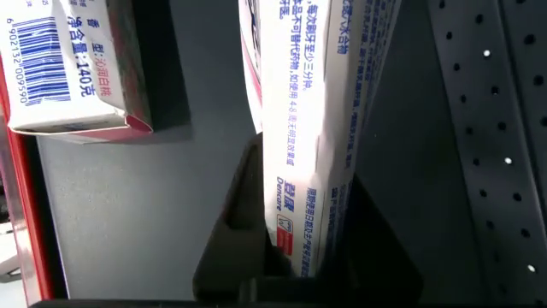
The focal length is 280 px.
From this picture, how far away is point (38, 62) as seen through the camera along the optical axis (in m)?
0.111

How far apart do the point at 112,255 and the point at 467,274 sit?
26.2 centimetres

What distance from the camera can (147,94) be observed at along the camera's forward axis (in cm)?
18.4

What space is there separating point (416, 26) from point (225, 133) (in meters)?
0.178

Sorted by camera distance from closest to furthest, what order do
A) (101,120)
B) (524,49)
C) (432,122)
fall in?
(101,120) < (524,49) < (432,122)

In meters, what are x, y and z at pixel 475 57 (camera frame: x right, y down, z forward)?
(0.146, -0.068, 0.198)

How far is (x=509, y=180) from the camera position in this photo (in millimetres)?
190

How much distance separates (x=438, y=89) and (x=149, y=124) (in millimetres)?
218

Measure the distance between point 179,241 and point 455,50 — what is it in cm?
24.6

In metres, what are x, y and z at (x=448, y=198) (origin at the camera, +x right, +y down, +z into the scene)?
(0.142, 0.036, 0.222)

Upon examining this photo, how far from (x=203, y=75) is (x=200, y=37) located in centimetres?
2.7

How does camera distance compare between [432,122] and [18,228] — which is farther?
[432,122]

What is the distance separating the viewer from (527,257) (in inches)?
7.42

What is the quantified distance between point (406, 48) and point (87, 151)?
0.804 feet

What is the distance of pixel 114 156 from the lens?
17.9 centimetres

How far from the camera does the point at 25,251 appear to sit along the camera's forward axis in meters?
0.168

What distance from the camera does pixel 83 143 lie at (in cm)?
17.3

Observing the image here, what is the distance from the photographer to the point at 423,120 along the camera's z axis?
8.76 inches

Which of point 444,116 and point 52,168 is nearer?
point 52,168

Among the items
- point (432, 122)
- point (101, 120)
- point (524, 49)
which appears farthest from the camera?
point (432, 122)

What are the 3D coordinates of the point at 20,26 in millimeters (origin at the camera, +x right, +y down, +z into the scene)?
(-100, -51, 111)

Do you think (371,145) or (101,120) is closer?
(101,120)

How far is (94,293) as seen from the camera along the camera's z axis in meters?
0.174
